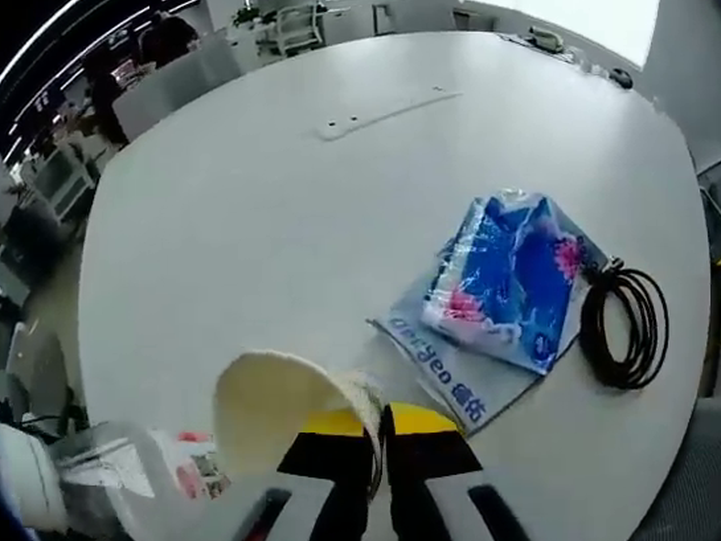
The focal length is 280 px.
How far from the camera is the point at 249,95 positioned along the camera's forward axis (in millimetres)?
508

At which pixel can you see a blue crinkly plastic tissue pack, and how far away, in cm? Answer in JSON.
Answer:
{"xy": [511, 278], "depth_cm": 16.7}

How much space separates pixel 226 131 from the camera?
1.360 ft

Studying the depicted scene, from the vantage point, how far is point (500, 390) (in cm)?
15.6

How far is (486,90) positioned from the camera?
432 mm

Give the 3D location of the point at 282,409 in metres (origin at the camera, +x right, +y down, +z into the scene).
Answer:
(-0.040, 0.068, 0.123)

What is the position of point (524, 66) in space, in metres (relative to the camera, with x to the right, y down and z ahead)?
(0.486, -0.641, 0.577)

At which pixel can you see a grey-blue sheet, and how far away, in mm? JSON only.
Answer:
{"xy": [458, 365], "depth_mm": 171}

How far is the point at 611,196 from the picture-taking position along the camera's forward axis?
26.1cm

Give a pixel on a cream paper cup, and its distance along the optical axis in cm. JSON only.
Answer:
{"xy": [273, 404], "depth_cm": 12.2}

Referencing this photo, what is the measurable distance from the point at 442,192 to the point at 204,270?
10.05 inches

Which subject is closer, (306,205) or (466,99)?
(306,205)

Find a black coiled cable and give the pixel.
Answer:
(626, 323)

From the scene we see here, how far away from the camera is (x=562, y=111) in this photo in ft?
1.307

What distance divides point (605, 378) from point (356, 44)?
102.8 cm

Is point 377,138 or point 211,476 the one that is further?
point 377,138

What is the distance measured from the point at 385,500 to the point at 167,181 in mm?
495

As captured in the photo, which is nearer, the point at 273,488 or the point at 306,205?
the point at 273,488

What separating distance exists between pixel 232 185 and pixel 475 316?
0.314m

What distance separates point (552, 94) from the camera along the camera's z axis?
17.80 inches

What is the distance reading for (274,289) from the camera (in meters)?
0.231
